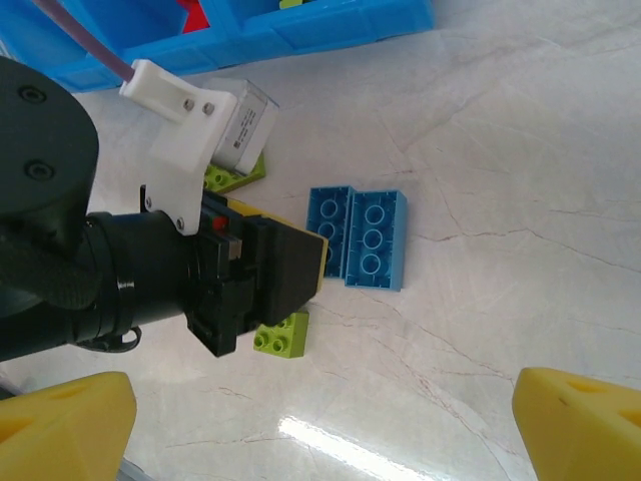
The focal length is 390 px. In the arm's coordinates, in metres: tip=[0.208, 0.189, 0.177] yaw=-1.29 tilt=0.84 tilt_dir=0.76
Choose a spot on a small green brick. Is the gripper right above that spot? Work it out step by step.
Small green brick: pixel (283, 341)
Spot straight below the gripper: (449, 362)
Offset right in the image ≈ -0.105 m
Offset up in the image ≈ 0.015 m
Image right, in the arm's axes = (cos(yaw), sin(yaw)) = (cos(-1.29), sin(-1.29)) = (0.277, -0.961)
Image up, in the arm's axes = (-sin(yaw), cos(yaw)) = (0.961, 0.277)
Move = offset right * image right + offset up * image up = -0.105 * (0.277, -0.961) + 0.015 * (0.961, 0.277) = (-0.015, 0.105) m
Target = tip + move = (0.208, 0.189) + (-0.015, 0.105) = (0.193, 0.294) m
Distance to move = sqrt((-0.015)^2 + 0.105^2) = 0.106 m
Lined up (within 0.02 m)? 0.106 >= 0.02, so no
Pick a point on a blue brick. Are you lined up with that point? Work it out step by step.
Blue brick: pixel (379, 212)
Spot straight below the gripper: (449, 362)
Offset right in the image ≈ -0.033 m
Offset up in the image ≈ 0.096 m
Image right, in the arm's axes = (cos(yaw), sin(yaw)) = (cos(-1.29), sin(-1.29)) = (0.277, -0.961)
Image up, in the arm's axes = (-sin(yaw), cos(yaw)) = (0.961, 0.277)
Move = offset right * image right + offset up * image up = -0.033 * (0.277, -0.961) + 0.096 * (0.961, 0.277) = (0.083, 0.058) m
Target = tip + move = (0.208, 0.189) + (0.083, 0.058) = (0.291, 0.247) m
Distance to move = sqrt(0.083^2 + 0.058^2) = 0.101 m
Lined up (within 0.02 m)? 0.101 >= 0.02, so no
